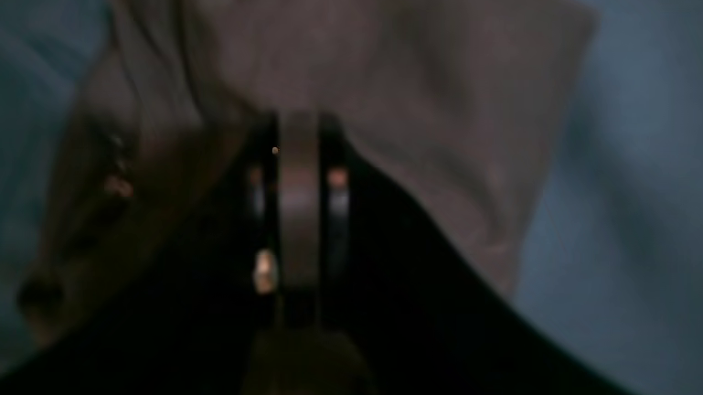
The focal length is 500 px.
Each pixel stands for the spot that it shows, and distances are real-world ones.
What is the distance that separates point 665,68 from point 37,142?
293 millimetres

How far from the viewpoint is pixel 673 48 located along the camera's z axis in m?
0.157

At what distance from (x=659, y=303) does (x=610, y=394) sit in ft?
0.379

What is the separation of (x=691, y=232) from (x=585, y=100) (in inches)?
1.89

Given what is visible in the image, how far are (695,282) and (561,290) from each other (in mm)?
34

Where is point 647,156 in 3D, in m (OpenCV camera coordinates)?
(0.088, -0.012, 0.157)

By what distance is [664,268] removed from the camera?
0.153 metres

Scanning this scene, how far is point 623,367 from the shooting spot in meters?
0.154

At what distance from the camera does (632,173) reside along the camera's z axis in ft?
0.518

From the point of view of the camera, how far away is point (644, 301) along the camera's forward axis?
154 mm

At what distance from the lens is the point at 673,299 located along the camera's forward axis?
0.152m

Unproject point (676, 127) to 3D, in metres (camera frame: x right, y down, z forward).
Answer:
(0.095, -0.021, 0.155)

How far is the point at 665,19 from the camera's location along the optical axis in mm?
158

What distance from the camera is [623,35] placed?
16.2 cm

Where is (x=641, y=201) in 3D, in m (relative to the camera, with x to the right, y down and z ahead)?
(0.085, 0.001, 0.156)

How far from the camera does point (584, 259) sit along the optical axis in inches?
6.34
